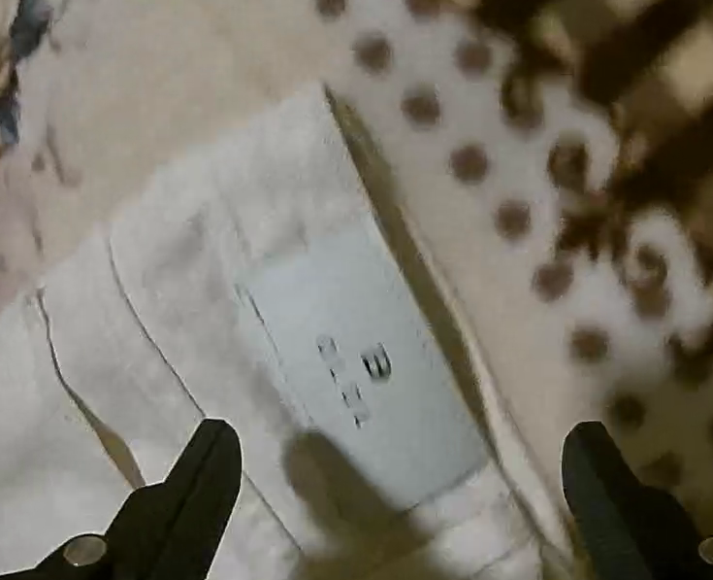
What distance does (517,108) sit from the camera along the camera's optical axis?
14.3 centimetres

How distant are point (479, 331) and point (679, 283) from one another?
0.054m

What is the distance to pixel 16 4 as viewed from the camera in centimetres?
28.0

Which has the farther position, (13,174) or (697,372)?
(13,174)

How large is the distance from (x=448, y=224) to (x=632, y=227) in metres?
0.049

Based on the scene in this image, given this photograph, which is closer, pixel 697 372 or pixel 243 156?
pixel 697 372

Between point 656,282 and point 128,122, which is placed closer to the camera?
point 656,282

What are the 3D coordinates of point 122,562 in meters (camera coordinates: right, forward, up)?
(-0.036, 0.078, -0.041)

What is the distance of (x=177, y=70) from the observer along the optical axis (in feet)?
0.672

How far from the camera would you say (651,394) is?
131 mm

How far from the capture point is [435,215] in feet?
0.522

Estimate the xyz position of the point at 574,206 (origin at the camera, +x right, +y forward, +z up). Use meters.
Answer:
(0.053, 0.138, 0.021)

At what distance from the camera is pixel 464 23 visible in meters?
0.148

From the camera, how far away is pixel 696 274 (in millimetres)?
123

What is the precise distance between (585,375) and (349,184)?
0.270ft

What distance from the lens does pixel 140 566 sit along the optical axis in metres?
0.077

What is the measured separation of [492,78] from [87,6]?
202 mm

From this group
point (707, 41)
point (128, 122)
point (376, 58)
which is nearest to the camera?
point (707, 41)

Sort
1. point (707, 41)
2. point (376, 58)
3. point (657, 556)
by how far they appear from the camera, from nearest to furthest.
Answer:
point (657, 556)
point (707, 41)
point (376, 58)

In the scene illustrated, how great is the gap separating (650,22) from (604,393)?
0.306ft

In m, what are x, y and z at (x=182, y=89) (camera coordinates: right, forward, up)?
(-0.065, 0.204, 0.073)

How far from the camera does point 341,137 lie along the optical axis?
166mm

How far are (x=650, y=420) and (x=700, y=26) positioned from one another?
98 mm
